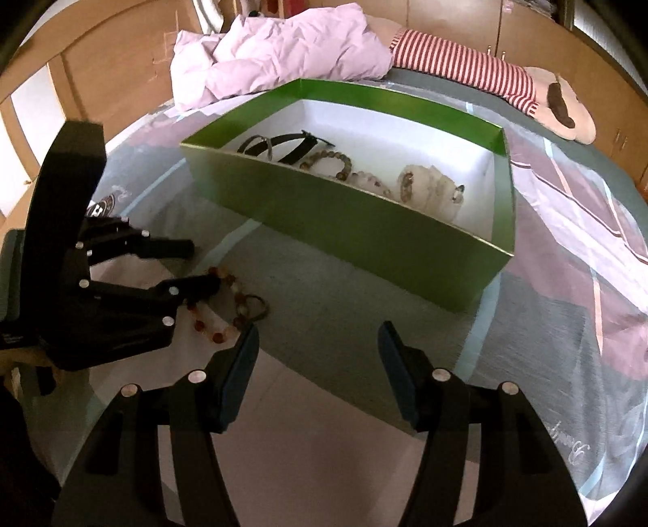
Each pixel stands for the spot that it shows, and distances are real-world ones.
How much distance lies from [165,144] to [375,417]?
48.7 centimetres

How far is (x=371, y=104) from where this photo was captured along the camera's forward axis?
0.853 feet

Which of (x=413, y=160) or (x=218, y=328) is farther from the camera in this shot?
(x=413, y=160)

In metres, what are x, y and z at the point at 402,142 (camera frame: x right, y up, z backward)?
(0.102, 0.150, -0.271)

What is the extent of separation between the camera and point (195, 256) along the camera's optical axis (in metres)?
0.20

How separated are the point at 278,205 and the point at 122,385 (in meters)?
0.19

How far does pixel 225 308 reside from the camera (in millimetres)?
172

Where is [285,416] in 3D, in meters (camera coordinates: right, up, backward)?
(-0.021, -0.091, -0.129)

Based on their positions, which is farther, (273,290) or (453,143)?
(453,143)

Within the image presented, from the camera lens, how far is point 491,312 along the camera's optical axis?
0.510ft

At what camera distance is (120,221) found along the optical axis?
0.512ft

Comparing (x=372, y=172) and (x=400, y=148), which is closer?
(x=372, y=172)

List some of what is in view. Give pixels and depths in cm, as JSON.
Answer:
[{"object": "black strap", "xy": [288, 148], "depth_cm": 28.2}, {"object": "green box", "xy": [352, 215], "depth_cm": 14.5}]

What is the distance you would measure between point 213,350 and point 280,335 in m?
0.05

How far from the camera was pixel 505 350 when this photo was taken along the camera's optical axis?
5.40 inches

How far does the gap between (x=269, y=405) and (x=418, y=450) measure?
0.10m

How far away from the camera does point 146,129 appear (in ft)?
1.35

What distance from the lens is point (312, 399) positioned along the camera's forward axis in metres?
0.13
